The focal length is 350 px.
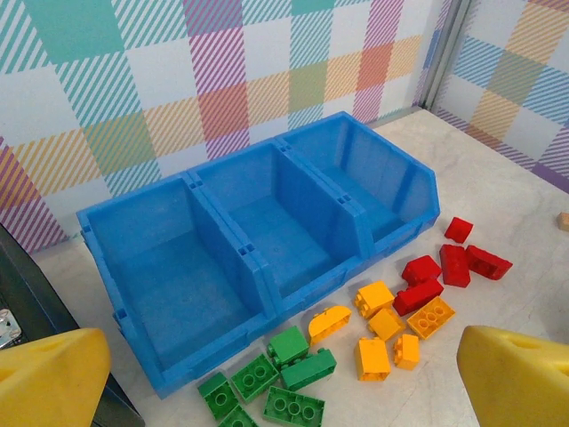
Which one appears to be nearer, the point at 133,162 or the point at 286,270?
the point at 286,270

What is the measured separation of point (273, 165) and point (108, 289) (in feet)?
1.03

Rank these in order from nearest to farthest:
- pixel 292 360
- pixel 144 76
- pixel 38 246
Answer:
pixel 292 360, pixel 144 76, pixel 38 246

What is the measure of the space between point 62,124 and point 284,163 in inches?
12.31

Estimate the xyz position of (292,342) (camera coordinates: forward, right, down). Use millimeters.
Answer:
(418, 15, 153)

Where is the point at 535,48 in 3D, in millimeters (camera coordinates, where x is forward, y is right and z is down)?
(676, 501, -325)

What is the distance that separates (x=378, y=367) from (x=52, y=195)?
0.51 metres

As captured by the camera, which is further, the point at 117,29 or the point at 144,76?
the point at 144,76

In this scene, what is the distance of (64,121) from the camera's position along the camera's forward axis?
0.47 meters

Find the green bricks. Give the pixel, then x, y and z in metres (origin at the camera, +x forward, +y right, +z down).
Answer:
[307, 367], at (0.398, 0.032, 0.175)

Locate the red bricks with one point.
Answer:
[444, 271]

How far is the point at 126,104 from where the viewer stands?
1.630 ft

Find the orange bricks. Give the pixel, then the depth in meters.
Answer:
[387,329], 0.442 meters

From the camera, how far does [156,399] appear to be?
0.40 metres

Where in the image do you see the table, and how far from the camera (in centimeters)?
(498, 196), 64.8 centimeters

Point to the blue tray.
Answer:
(258, 267)

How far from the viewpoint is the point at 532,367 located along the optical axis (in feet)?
0.22

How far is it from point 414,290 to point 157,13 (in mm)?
498

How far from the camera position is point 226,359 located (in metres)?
0.41

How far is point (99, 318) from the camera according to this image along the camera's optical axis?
466 millimetres

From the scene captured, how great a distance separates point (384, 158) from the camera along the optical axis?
0.58 meters

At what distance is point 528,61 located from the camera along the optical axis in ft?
2.27
